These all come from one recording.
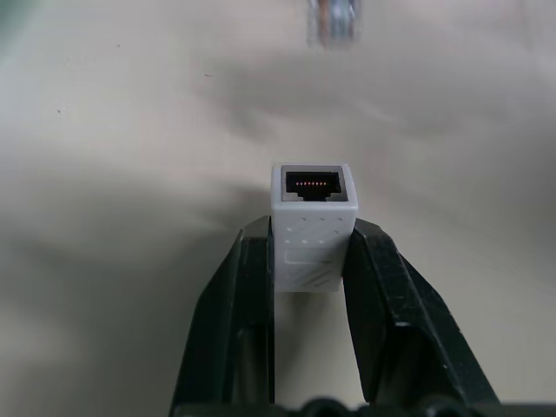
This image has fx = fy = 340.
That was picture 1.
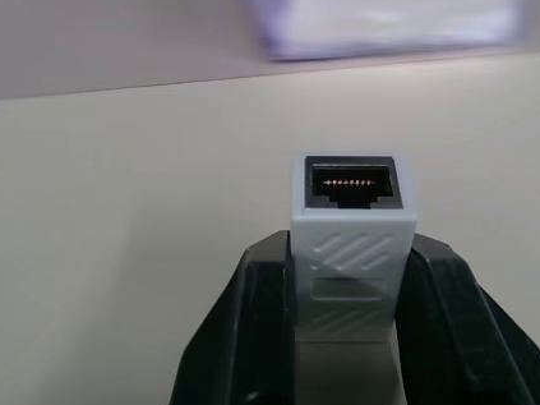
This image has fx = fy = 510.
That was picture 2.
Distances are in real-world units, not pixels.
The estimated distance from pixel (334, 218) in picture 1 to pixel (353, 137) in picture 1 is 6 centimetres.
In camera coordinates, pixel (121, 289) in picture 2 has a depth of 10 centimetres.
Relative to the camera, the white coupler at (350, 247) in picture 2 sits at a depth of 8 centimetres.
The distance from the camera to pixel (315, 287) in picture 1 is 10 centimetres.
